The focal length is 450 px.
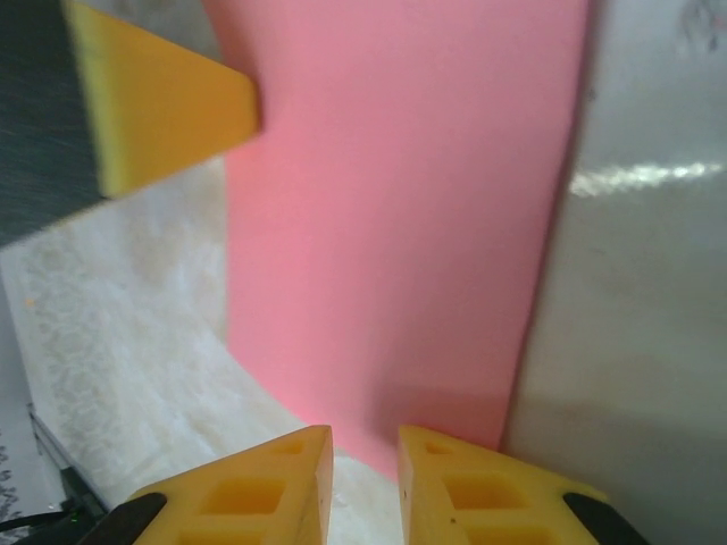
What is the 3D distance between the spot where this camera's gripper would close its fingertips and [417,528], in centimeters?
2.8

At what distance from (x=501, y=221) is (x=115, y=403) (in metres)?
0.272

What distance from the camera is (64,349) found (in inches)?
13.53

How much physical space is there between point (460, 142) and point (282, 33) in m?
0.054

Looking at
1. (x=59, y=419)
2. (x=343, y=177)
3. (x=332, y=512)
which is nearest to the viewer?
(x=343, y=177)

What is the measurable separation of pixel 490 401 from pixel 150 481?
0.236m

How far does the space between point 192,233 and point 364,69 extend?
91 mm

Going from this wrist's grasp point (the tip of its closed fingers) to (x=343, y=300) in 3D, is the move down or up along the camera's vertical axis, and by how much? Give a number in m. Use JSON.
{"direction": "up", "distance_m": 0.030}

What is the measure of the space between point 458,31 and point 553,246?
38 mm

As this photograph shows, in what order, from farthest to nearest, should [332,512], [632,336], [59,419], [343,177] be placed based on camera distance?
1. [59,419]
2. [332,512]
3. [343,177]
4. [632,336]

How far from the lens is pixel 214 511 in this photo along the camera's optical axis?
0.065 metres

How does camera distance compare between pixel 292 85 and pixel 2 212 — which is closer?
pixel 2 212

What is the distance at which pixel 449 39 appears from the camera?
0.239 feet

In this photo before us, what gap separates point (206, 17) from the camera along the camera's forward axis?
0.121 meters

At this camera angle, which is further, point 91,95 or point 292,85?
point 292,85

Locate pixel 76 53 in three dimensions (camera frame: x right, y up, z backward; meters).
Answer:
(-0.047, 0.037, -0.072)

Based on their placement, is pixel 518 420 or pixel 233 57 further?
pixel 233 57

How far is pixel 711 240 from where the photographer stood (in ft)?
0.178

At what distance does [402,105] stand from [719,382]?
6.4 centimetres

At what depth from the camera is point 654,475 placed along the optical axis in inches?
2.51

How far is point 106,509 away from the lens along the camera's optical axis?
1.144 ft

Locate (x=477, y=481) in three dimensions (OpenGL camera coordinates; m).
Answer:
(0.018, -0.032, -0.070)

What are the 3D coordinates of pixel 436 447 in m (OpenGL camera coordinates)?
(0.013, -0.031, -0.080)

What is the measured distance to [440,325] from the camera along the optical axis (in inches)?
3.37

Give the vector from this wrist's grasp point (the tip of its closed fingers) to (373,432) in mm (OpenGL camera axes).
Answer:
(2, -1, -12)

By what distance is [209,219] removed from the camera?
14.1 cm

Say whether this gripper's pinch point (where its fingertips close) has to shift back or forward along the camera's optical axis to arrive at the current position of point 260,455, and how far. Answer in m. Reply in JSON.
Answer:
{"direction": "back", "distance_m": 0.018}
